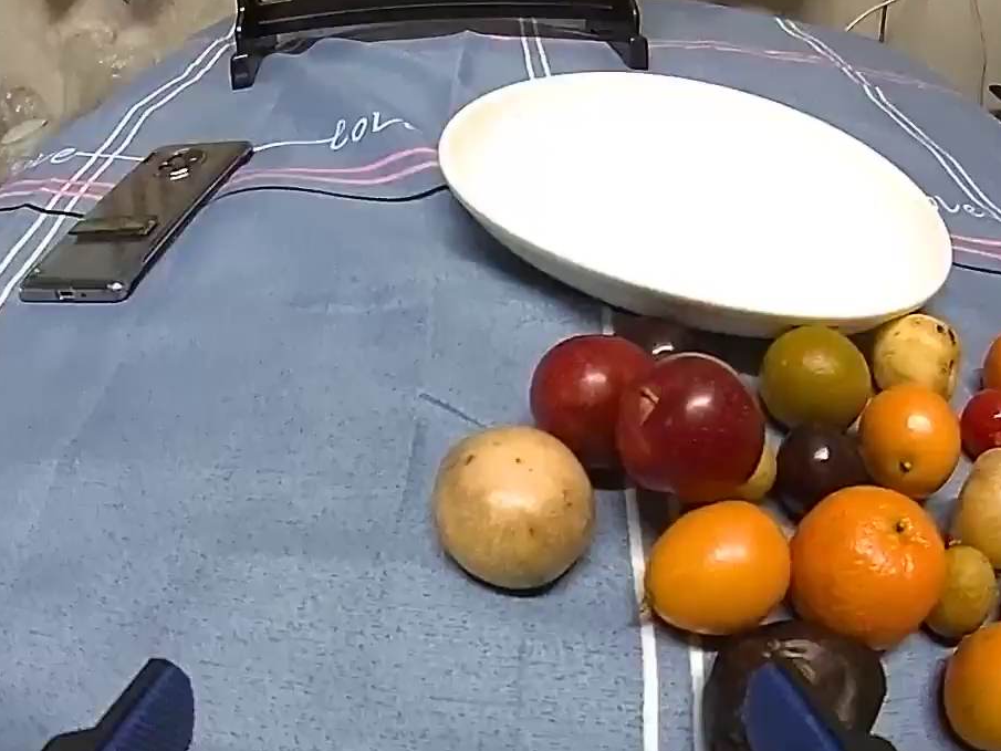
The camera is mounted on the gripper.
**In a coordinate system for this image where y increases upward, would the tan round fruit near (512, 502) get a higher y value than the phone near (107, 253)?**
No

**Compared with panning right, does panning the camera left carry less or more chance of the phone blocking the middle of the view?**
More

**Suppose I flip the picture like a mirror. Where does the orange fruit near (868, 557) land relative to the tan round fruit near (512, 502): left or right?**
Left

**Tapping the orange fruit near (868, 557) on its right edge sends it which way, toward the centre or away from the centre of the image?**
Toward the centre

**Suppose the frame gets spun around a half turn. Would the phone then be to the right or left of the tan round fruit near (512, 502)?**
Right

